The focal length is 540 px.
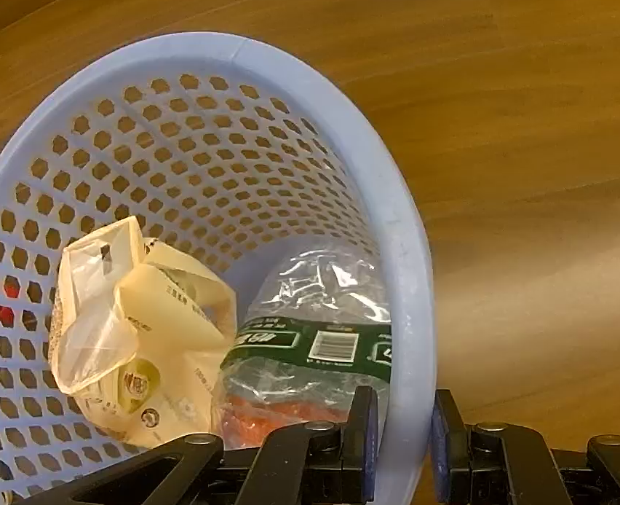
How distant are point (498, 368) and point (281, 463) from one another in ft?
1.053

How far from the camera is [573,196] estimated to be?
391 mm

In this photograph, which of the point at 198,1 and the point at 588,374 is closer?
the point at 588,374

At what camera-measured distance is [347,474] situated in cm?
8.8

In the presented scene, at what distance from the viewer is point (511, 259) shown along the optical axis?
0.388 meters

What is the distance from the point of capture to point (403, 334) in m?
0.123

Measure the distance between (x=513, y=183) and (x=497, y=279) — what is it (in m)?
0.080

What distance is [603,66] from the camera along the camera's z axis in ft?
1.373

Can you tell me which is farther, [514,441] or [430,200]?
[430,200]

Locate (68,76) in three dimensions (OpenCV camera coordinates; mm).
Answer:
(-281, -198, 556)

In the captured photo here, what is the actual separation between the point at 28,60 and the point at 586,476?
70.8 cm

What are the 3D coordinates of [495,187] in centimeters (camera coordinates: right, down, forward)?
(14.4, -5.2, 40.8)

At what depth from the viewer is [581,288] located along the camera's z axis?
0.370 m

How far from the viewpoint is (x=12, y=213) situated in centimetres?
20.8

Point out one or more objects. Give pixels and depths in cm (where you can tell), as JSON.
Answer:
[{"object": "basket", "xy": [404, 235], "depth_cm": 13.2}, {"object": "crumpled cream-coloured plastic bag", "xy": [142, 322]}, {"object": "squashed clear bottle", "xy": [316, 322]}]

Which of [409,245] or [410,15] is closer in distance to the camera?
[409,245]

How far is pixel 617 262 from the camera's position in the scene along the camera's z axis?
1.208 feet

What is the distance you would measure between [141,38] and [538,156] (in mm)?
424
